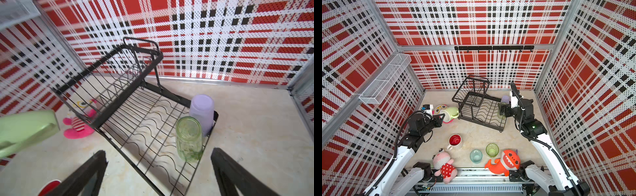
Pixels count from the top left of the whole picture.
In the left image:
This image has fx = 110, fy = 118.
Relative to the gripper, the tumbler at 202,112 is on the right.
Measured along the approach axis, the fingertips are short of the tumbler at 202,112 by 19 centimetres.
